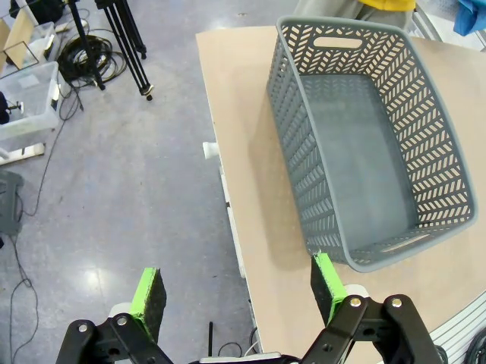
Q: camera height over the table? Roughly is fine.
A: It's 36 cm up.
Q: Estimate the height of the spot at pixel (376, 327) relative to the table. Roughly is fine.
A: Its height is 27 cm.
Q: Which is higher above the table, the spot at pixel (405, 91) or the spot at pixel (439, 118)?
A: It's the spot at pixel (439, 118).
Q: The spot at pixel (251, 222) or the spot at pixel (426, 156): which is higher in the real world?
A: It's the spot at pixel (426, 156).
